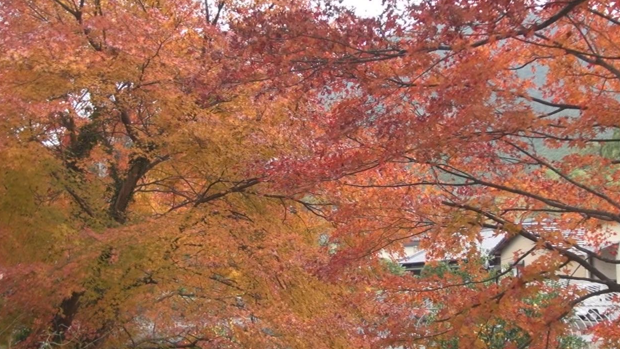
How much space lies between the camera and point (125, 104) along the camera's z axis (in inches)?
273

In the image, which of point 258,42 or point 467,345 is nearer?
point 258,42

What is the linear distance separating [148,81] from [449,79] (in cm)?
350

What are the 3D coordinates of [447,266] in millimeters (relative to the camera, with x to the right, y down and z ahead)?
(2691, 1791, 12321)

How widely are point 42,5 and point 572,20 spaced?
5.89 m

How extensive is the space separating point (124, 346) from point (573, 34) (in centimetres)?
604

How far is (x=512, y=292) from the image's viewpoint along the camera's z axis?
495 cm

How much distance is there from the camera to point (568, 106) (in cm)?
473

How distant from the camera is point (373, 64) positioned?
4556mm

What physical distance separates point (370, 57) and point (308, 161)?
6.92 feet

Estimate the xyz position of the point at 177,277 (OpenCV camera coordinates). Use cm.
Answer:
(-141, 109, 689)

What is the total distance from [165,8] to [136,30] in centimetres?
125

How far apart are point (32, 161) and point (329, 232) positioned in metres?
3.49

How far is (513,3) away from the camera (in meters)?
3.70

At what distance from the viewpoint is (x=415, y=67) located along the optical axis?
4094mm

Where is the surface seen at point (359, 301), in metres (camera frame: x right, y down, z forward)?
(0.58, 1.49, 7.45)

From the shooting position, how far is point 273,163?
6.65 meters

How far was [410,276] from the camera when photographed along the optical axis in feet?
21.8

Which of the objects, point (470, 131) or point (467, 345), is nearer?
point (470, 131)

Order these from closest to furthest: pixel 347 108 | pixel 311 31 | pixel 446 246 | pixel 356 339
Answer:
pixel 311 31 → pixel 347 108 → pixel 446 246 → pixel 356 339

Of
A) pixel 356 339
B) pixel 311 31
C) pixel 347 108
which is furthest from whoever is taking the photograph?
pixel 356 339

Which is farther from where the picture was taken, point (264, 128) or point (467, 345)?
point (264, 128)

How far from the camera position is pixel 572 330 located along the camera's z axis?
41.9 feet
